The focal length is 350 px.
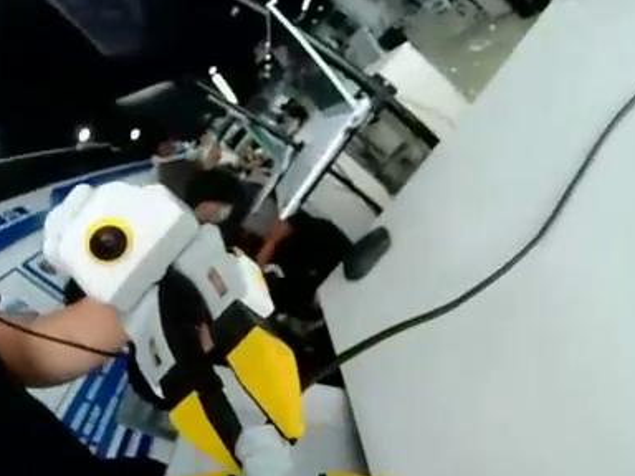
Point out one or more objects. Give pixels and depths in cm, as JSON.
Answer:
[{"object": "gland", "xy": [265, 461], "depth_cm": 10.1}]

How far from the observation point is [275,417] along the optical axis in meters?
0.122

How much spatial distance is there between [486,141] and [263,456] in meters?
0.521

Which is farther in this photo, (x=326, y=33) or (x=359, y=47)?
(x=326, y=33)

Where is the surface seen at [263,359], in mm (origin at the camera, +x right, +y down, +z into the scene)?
(-22, 50, 137)

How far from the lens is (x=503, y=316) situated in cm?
27.5

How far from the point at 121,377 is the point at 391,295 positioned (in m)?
1.562

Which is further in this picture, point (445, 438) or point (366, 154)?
point (366, 154)

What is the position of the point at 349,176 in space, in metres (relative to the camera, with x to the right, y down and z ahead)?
(0.176, -0.333, 1.853)

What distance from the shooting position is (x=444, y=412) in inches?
10.12

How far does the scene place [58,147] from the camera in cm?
252.8

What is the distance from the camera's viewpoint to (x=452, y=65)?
10.692 feet

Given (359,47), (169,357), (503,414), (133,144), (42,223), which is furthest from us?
(133,144)

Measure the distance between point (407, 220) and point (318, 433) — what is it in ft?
1.125

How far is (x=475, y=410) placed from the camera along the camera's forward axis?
0.233m

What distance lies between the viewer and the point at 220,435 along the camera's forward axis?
0.128 metres

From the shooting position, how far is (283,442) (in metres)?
0.114

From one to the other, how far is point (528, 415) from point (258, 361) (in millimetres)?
199
